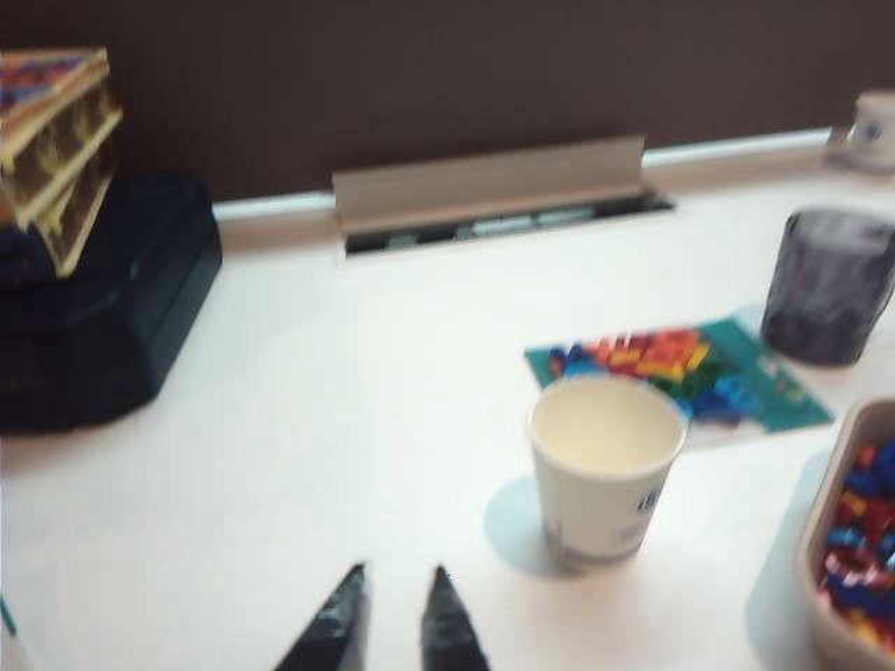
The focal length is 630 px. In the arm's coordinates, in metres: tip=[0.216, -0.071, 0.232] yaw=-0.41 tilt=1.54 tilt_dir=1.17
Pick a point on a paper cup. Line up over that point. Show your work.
Paper cup: at (607, 434)
Spot straight below the gripper: below the picture
Gap right in the picture ≈ 0.077 m
Gap up in the picture ≈ 0.211 m
Picture right, in the arm's axes = (cos(yaw), sin(yaw)) = (cos(-0.41), sin(-0.41)) = (0.917, -0.399)
Picture up, in the arm's axes = (-sin(yaw), cos(yaw)) = (0.399, 0.917)
Move = gap right * picture right + gap up * picture up = 0.077 * (0.917, -0.399) + 0.211 * (0.399, 0.917) = (0.155, 0.163) m
New position = tip + move = (0.216, -0.071) + (0.155, 0.163) = (0.371, 0.092) m
Length of the move = sqrt(0.155^2 + 0.163^2) = 0.225 m
Lined up to begin with (within 0.02 m)? 0.225 >= 0.02, so no
